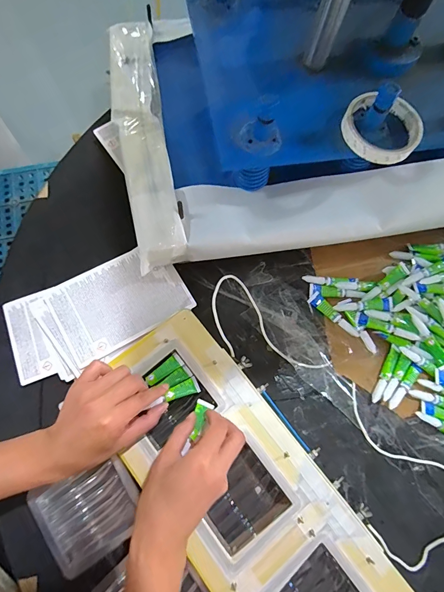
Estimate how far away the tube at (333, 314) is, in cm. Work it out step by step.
Opposite edges: (312, 294), (357, 337)
Real size: about 8.9 cm
Size in pixels = sqrt((357 - 312)^2 + (337 - 294)^2) = 62 px
Focal length: about 340 px
Distance from the camera = focal length * real size / size in pixels = 340 * 8.9 / 62 = 48.8 cm
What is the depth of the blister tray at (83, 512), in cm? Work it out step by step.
Opposite edges: (43, 539), (139, 491)
Real size: about 12.0 cm
Size in pixels = sqrt((139 - 43)^2 + (539 - 491)^2) = 107 px
Distance from the camera = focal length * real size / size in pixels = 340 * 12.0 / 107 = 38.1 cm
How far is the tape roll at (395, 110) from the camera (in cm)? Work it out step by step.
Opposite edges: (340, 128), (423, 128)
Real size: about 9.8 cm
Size in pixels = 423 - 340 = 83 px
Distance from the camera = focal length * real size / size in pixels = 340 * 9.8 / 83 = 40.1 cm
